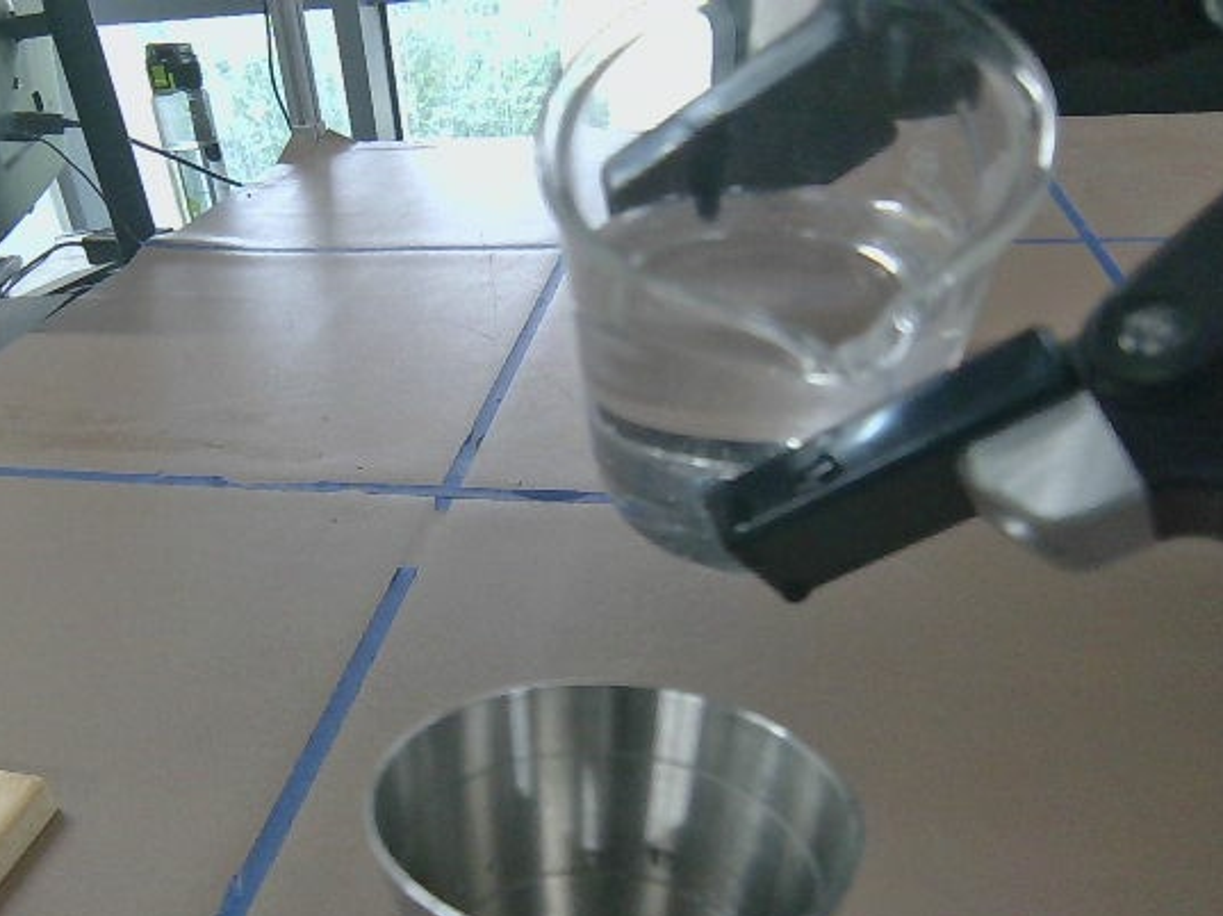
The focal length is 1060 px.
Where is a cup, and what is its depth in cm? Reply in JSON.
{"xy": [791, 192], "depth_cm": 11.9}
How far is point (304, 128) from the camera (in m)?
1.24
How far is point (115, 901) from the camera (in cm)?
36.0
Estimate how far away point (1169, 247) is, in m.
0.11
